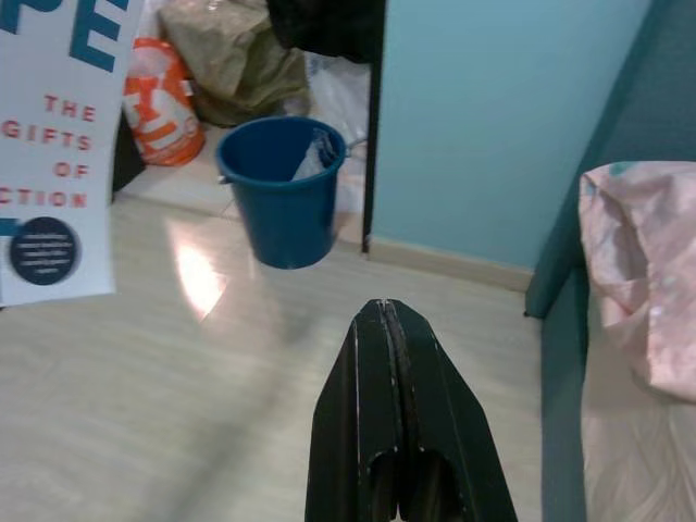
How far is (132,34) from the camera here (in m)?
0.222

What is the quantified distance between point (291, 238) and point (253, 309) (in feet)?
0.580

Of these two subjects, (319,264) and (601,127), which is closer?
(601,127)

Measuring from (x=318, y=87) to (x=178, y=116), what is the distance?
430mm

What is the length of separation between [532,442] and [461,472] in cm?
83.6

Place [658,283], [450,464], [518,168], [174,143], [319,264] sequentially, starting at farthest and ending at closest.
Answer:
1. [174,143]
2. [319,264]
3. [518,168]
4. [658,283]
5. [450,464]

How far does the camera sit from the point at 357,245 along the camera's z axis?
3.739 ft

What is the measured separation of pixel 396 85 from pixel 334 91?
369 mm

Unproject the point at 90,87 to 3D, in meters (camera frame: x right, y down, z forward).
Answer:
(-0.123, -0.081, 0.214)

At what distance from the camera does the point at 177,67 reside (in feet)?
4.193

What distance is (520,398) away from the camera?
0.840 meters

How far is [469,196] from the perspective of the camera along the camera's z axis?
35.72 inches

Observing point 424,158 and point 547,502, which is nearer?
point 547,502

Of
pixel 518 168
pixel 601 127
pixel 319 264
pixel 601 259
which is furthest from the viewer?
pixel 319 264

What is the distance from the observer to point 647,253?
1.602 ft

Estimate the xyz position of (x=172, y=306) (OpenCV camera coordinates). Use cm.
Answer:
(-38.5, 10.9, 98.7)

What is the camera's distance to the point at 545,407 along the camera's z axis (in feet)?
2.618

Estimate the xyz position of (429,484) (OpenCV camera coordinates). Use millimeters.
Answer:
(13, 35, 68)

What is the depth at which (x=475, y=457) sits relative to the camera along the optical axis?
0.221 ft

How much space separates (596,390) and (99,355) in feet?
2.883

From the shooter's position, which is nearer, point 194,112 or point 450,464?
point 450,464

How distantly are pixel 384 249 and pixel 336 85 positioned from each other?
44.2 centimetres

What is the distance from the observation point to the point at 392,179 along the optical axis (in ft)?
3.077
